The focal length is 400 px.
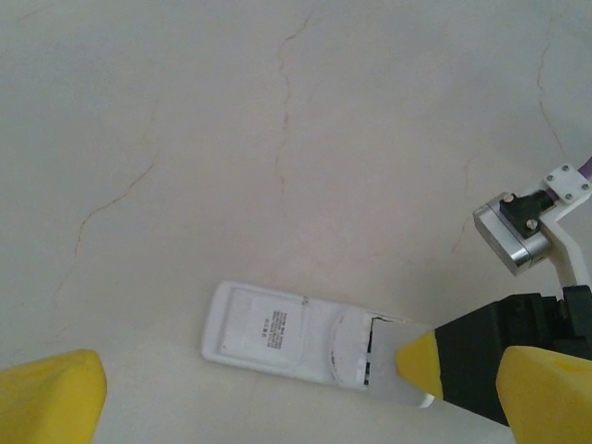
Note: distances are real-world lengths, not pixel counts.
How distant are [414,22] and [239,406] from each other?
0.399 metres

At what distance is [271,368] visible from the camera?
267mm

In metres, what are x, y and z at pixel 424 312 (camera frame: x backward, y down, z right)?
(-0.295, 0.068, 0.096)

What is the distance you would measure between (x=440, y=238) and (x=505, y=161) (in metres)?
0.105

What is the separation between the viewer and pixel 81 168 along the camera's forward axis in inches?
12.29

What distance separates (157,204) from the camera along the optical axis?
1.006 ft

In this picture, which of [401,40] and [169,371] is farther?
[401,40]

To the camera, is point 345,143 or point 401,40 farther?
point 401,40

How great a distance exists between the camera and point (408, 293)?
30.0 centimetres

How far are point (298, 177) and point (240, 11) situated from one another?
19.6 cm

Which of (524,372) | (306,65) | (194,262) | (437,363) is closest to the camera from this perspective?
(524,372)

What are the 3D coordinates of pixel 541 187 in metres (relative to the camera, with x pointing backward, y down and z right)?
(-0.218, -0.019, 0.136)

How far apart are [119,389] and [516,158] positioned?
37.2 cm

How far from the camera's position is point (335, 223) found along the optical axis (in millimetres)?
316

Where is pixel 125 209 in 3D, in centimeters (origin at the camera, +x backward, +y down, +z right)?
(-30.3, -0.9, -13.2)

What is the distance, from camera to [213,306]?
27.7 centimetres

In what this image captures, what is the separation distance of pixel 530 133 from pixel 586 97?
0.285ft

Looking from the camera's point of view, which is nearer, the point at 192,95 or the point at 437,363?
the point at 437,363

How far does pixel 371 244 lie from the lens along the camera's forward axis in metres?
0.312

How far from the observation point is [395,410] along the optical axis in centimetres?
26.8

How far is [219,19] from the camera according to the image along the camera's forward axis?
0.387m

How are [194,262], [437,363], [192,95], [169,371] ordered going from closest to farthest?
[437,363] < [169,371] < [194,262] < [192,95]
